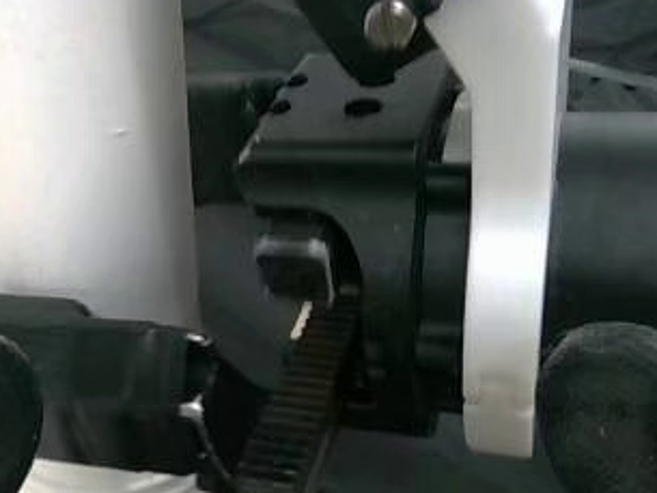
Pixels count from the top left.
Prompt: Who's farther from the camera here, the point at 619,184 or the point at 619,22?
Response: The point at 619,22

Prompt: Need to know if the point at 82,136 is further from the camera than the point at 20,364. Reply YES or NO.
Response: YES

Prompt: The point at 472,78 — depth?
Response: 4.3 inches

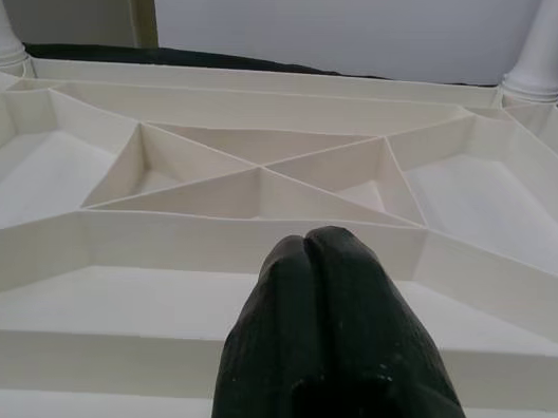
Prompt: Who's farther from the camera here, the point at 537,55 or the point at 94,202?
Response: The point at 537,55

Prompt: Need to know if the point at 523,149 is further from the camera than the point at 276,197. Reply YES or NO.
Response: YES

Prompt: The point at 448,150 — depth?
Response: 10.8 inches

